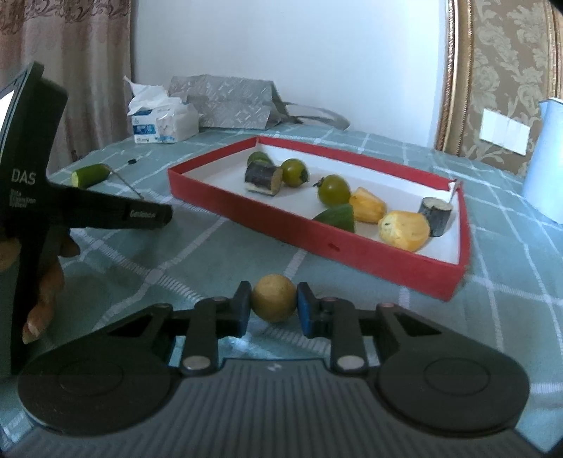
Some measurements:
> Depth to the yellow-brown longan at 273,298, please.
Looks like 124 mm.
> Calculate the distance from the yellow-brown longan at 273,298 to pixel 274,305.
Around 4 mm.
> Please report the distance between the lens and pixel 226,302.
97 mm.
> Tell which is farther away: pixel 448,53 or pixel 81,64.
I think pixel 81,64.
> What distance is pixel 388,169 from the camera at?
Estimated at 324 mm.
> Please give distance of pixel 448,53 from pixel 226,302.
The distance is about 748 mm.
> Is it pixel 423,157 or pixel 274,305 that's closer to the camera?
Should be pixel 274,305.
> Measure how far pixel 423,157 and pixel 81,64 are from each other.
It's about 1254 mm.
